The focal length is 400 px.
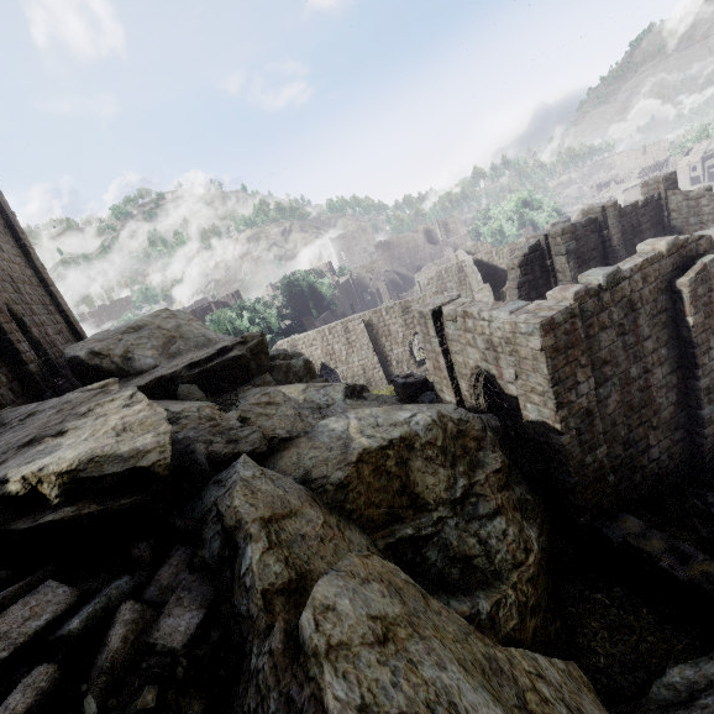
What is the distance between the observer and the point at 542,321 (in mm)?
8783

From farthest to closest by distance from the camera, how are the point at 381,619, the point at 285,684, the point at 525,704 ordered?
the point at 525,704, the point at 381,619, the point at 285,684

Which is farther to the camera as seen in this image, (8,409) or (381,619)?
(8,409)

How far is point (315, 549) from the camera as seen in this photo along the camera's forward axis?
5297 millimetres

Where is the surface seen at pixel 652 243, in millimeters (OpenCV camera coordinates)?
(8031, -3057, 10463)

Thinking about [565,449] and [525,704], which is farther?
[565,449]

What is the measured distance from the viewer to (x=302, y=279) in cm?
5768

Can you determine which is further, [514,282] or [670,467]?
[514,282]

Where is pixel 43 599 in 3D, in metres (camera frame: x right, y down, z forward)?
(-3.38, 2.63, 4.38)

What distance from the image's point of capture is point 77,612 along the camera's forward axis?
4325 mm

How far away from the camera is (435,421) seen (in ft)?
26.9

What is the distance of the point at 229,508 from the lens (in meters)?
5.19

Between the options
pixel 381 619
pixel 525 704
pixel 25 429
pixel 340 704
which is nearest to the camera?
pixel 340 704

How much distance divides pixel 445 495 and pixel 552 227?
57.7 ft

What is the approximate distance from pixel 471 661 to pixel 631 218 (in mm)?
26094

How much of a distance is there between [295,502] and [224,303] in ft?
179

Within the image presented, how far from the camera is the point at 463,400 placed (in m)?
14.2

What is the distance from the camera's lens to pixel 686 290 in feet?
33.9

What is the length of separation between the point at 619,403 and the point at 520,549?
18.9ft

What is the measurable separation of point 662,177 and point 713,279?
16.4m

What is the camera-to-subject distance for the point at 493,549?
711 cm

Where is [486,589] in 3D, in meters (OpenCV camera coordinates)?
(2.18, 3.92, 6.56)

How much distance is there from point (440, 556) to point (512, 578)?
1.32 meters
